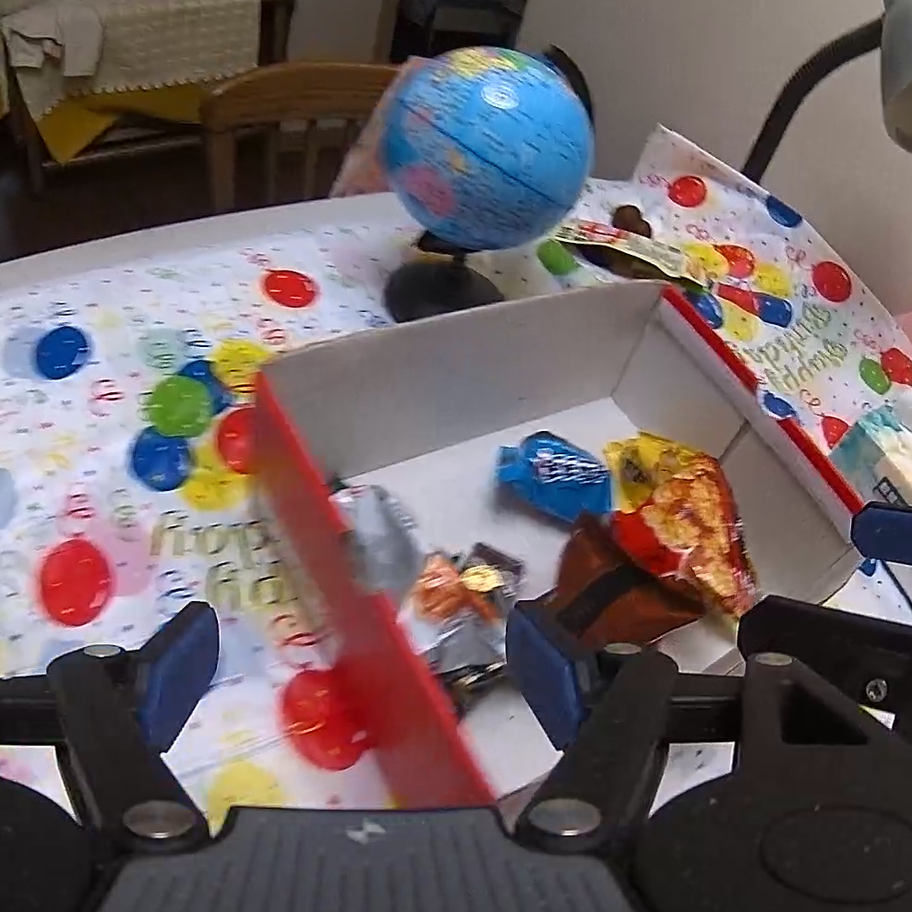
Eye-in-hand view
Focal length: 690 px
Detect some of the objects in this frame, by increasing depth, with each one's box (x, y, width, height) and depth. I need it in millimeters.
- small wrapped snack: [540, 514, 165, 137], 285 mm
- small wrapped snack: [438, 662, 70, 58], 310 mm
- small wrapped snack: [605, 433, 152, 185], 337 mm
- blue globe: [381, 48, 213, 204], 370 mm
- blue snack packet: [497, 431, 116, 93], 384 mm
- red and white box: [256, 282, 604, 526], 396 mm
- wooden chair: [200, 62, 200, 151], 767 mm

